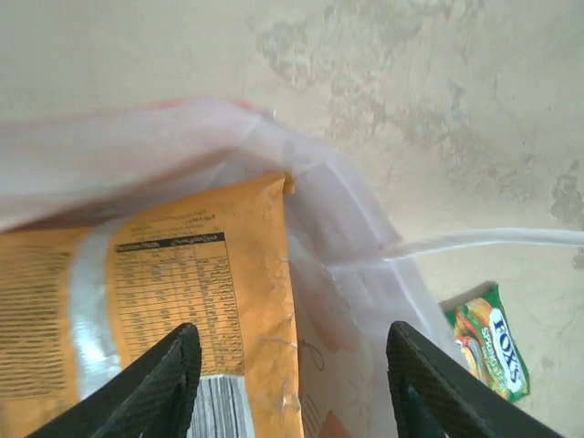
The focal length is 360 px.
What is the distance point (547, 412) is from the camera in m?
0.459

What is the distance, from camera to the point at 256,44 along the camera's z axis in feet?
1.296

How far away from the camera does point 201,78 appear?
0.367 meters

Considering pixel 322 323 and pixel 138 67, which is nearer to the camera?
pixel 322 323

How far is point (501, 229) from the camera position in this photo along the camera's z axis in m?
0.480

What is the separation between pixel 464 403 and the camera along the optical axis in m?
0.062

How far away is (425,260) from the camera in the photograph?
42.9cm

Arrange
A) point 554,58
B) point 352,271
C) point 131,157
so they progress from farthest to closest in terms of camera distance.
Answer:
point 554,58, point 131,157, point 352,271

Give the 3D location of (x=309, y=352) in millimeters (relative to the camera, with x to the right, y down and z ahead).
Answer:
(13, 80, 208)

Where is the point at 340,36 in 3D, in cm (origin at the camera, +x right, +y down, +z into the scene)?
(6.5, -22.2, 43.6)

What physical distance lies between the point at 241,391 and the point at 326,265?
0.060 m

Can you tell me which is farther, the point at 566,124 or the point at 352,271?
the point at 566,124

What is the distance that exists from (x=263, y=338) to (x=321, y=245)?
44 mm

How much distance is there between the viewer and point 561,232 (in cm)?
52.2

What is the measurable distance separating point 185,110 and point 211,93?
34 millimetres

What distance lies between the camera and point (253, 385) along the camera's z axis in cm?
13.9

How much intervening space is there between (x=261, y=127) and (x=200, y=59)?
0.094m
